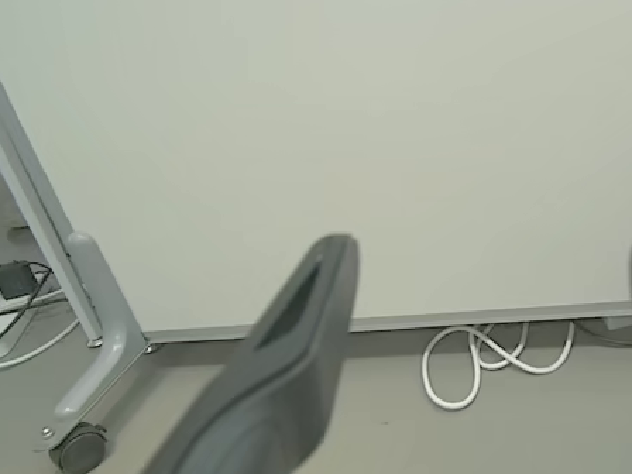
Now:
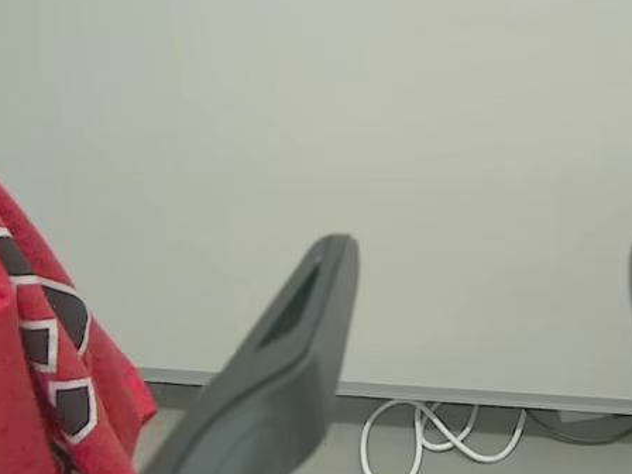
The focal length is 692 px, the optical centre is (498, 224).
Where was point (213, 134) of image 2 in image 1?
[241, 96]
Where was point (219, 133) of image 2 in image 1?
[246, 94]
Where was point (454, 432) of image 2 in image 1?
[508, 350]
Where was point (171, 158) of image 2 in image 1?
[205, 125]
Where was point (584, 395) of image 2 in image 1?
[626, 300]
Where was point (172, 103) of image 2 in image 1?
[198, 71]
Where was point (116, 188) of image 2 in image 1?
[158, 161]
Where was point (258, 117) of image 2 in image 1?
[281, 73]
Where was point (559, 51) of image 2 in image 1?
out of view
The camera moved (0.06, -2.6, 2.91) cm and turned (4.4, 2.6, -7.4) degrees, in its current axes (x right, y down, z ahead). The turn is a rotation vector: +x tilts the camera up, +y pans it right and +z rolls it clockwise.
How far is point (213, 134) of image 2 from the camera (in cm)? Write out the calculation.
In image 1: (241, 96)
Lens distortion: small
Without the rotation = (241, 96) rotated by (-4.4, -2.6, 7.4) degrees = (224, 114)
Shift in y = 114 - 134 = -20 px
Pixels from centre = 114 - 224 = -110 px
Depth = (focal length * move down - pixels from centre * move ahead) / shift = (692 * (-2.6) - (-110) * 2.91) / (-20) = (-1799.2 - (-320.1)) / (-20) = -1479.1 / (-20) = 74.0 cm
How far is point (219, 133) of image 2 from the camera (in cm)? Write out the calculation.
In image 1: (246, 94)
Lens distortion: small
Without the rotation = (246, 94) rotated by (-4.4, -2.6, 7.4) degrees = (229, 113)
Shift in y = 113 - 133 = -20 px
Pixels from centre = 113 - 224 = -111 px
Depth = (focal length * move down - pixels from centre * move ahead) / shift = (692 * (-2.6) - (-111) * 2.91) / (-20) = (-1799.2 - (-323.01)) / (-20) = -1476.19 / (-20) = 73.8 cm
